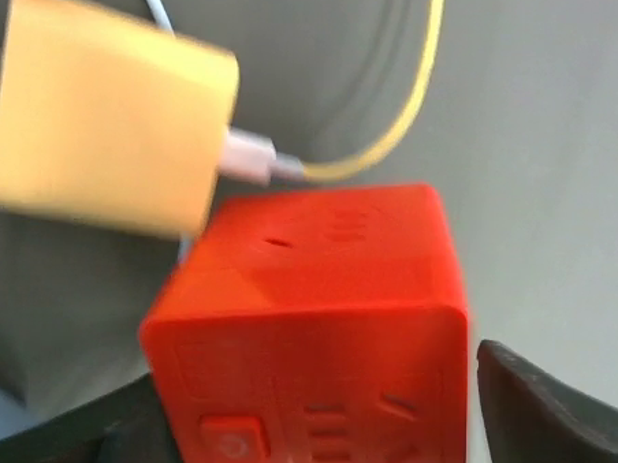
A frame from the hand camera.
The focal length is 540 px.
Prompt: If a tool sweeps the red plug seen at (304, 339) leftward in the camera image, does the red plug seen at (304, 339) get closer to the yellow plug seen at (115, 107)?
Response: yes

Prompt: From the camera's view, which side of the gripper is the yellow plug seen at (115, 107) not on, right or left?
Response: right

